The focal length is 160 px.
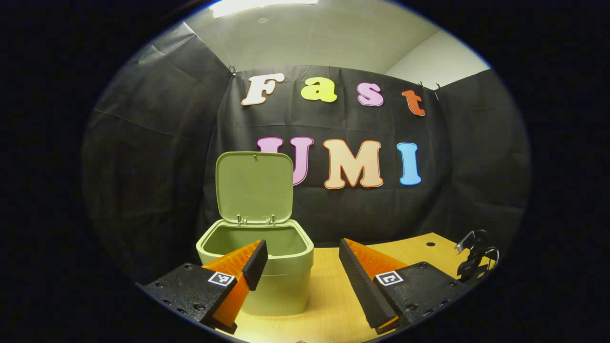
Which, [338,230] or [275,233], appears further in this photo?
[338,230]

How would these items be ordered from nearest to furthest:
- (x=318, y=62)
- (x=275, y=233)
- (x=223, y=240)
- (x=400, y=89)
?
1. (x=223, y=240)
2. (x=275, y=233)
3. (x=400, y=89)
4. (x=318, y=62)

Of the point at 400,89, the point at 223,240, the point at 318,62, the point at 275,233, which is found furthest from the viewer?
the point at 318,62

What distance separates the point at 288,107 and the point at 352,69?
1.949 feet

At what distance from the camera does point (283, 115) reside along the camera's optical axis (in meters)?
0.792

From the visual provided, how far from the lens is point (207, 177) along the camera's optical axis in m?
0.764

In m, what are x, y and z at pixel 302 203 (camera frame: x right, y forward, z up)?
(-0.013, 0.768, -0.178)

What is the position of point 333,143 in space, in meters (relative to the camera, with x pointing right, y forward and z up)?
(0.152, 0.780, 0.181)

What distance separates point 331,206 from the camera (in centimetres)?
76.3

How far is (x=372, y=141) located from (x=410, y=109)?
1.379 feet

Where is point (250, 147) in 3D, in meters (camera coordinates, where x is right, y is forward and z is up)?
(-0.304, 0.790, 0.159)

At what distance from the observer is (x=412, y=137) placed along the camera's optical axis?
0.727 metres

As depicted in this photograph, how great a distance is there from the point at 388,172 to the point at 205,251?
2.837 feet

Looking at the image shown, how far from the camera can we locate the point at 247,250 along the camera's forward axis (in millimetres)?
113

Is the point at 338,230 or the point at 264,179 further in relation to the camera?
the point at 338,230

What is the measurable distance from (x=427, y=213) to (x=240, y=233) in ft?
3.133

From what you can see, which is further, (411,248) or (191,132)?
(191,132)

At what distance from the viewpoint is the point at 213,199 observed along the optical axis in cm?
76.1

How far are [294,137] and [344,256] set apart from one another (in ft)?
2.418

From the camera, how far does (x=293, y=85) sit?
0.800 metres

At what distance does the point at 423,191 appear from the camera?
675 mm

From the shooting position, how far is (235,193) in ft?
1.077

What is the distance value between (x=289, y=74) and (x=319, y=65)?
0.241m
